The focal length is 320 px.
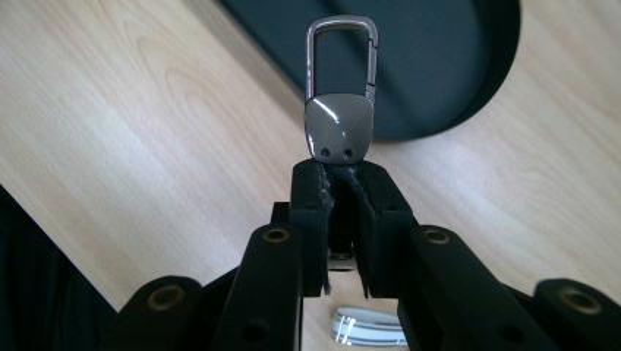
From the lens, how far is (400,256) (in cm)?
8.0

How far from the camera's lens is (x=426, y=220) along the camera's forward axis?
22.7 cm

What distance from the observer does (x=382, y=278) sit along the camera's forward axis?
0.082 m

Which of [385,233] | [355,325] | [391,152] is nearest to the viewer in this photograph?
[385,233]

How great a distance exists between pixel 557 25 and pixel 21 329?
17.46 inches

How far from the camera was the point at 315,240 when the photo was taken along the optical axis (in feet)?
0.264

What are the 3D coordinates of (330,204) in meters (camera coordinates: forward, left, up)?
(0.089, -0.006, -0.008)

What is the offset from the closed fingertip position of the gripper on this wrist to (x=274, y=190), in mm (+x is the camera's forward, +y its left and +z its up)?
(112, 33, -2)

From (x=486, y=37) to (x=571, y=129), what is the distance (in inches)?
3.64

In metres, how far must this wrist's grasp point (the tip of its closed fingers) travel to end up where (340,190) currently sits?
0.015

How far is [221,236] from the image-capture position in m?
0.223

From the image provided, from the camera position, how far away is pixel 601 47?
0.231 m

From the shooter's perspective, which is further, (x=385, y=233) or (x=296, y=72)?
(x=296, y=72)

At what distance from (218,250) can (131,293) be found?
0.068m

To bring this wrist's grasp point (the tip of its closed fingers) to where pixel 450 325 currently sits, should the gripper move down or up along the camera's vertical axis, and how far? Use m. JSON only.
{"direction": "down", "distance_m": 0.017}

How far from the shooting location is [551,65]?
0.230m

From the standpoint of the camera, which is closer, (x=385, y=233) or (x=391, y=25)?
(x=385, y=233)

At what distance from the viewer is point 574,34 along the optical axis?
0.231 meters

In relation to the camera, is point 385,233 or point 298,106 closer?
point 385,233

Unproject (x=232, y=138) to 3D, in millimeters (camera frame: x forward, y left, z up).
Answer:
(223, 54, 27)

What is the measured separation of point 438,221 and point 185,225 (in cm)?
18.0

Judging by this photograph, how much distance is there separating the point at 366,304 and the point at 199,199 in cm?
14.0

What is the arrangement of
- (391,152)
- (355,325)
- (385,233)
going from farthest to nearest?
(391,152), (355,325), (385,233)

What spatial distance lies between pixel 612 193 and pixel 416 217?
148mm

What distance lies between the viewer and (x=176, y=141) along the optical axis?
8.74 inches

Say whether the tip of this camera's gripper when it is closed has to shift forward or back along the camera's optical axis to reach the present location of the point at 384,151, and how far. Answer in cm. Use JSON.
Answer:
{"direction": "forward", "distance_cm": 11.4}

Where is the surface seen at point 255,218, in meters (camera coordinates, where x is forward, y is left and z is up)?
(0.224, 0.038, -0.030)
